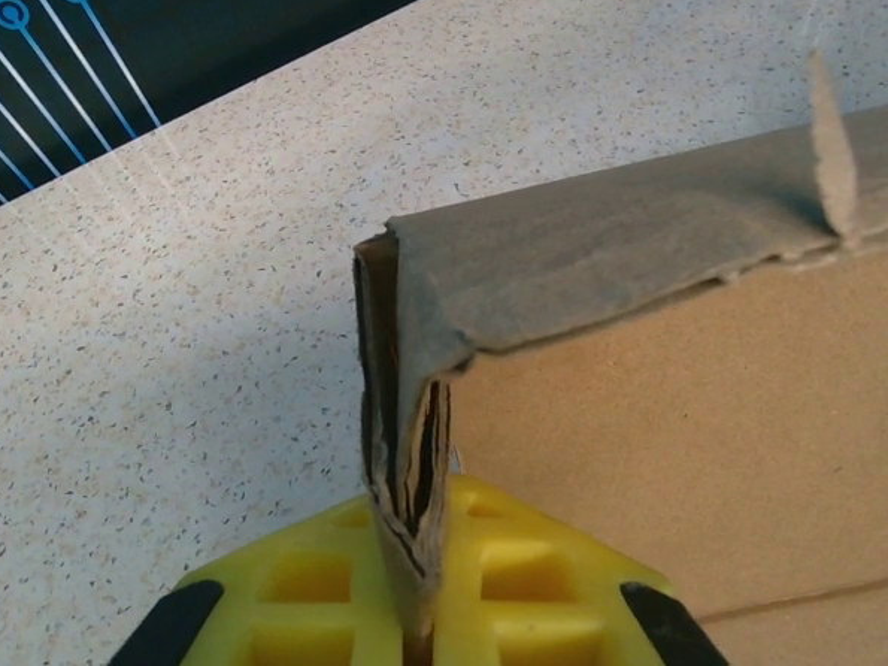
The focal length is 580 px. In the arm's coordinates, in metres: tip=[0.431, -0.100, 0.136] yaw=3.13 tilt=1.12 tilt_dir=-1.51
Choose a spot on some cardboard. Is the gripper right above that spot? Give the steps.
Cardboard: pixel (730, 438)
Where the gripper would land: (472, 632)
Gap right in the picture ~ 0.072 m
Gap up in the picture ~ 0.035 m
Picture right, in the arm's axes = (cos(yaw), sin(yaw)) = (cos(3.13), sin(3.13)) = (-1.000, 0.012)
Picture up, in the arm's axes = (-sin(yaw), cos(yaw)) = (-0.012, -1.000)
Move = gap right * picture right + gap up * picture up = 0.072 * (-1.000, 0.012) + 0.035 * (-0.012, -1.000) = (-0.072, -0.034) m
Goal = tip + move = (0.431, -0.100) + (-0.072, -0.034) = (0.359, -0.134) m
Distance to move = sqrt((-0.072)**2 + (-0.034)**2) = 0.080 m
Lined up (within 0.02 m)? 0.080 >= 0.02, so no
